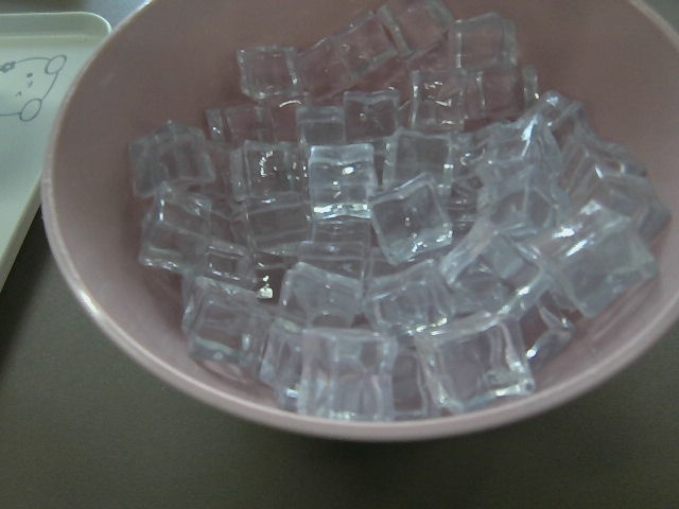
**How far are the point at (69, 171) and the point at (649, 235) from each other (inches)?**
It's about 6.9 in.

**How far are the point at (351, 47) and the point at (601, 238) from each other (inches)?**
It's about 5.2 in.

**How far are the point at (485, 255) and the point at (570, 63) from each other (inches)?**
It's about 3.8 in.

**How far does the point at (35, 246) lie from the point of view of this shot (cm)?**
It's 24.2 cm away.

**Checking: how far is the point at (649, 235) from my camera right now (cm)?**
That's 14.2 cm.

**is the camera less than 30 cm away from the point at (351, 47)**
yes

